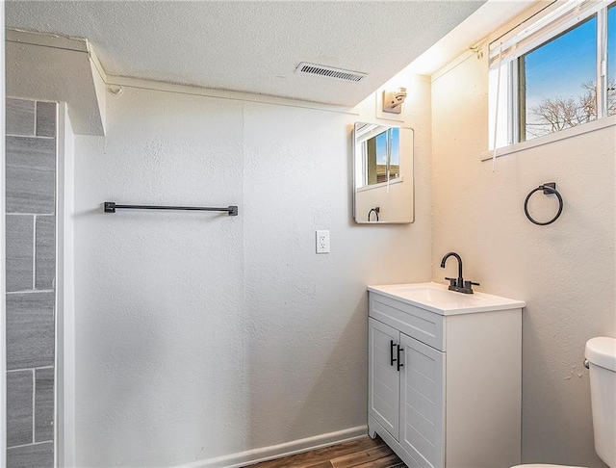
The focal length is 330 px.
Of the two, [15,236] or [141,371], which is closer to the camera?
[15,236]

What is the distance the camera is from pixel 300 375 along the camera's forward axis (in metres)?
1.82

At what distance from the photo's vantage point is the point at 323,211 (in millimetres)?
1860

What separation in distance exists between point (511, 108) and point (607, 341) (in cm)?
112

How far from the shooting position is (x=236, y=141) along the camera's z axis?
1.71 meters

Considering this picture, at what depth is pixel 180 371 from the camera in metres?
1.63

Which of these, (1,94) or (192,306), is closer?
(1,94)

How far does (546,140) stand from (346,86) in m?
0.92

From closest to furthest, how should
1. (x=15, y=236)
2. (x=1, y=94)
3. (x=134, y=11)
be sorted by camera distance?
(x=1, y=94)
(x=134, y=11)
(x=15, y=236)

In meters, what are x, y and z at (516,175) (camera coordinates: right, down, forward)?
(0.97, -0.27, 1.53)

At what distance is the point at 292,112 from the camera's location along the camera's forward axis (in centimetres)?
179

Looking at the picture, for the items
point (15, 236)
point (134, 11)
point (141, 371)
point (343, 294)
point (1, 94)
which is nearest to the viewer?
point (1, 94)

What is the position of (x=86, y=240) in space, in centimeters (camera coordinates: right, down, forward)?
(-101, 3, 150)

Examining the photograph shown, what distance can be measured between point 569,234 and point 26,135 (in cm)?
222

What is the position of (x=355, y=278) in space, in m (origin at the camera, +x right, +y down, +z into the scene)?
(0.28, 0.26, 1.92)

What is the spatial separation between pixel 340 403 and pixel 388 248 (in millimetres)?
939

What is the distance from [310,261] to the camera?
1.84 meters

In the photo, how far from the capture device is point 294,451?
5.90 feet

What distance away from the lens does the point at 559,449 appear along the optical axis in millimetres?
1344

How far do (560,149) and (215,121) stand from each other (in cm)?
156

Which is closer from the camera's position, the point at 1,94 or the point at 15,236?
the point at 1,94

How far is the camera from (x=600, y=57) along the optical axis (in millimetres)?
1270

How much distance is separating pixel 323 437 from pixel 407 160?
1.69 metres
